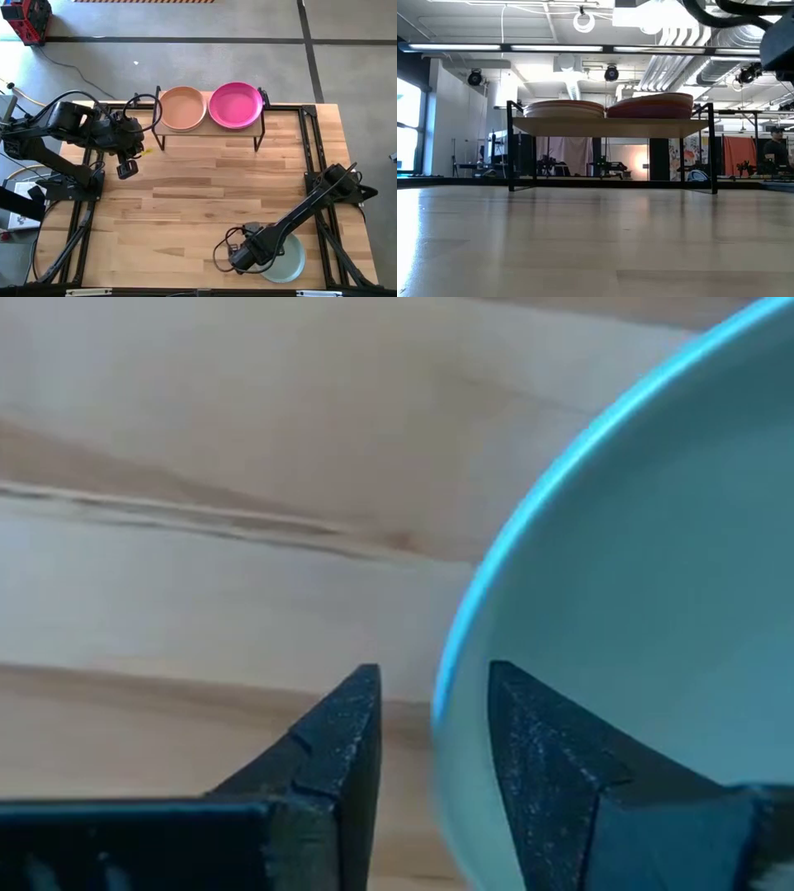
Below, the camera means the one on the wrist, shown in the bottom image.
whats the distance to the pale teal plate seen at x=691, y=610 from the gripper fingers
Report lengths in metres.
0.059 meters
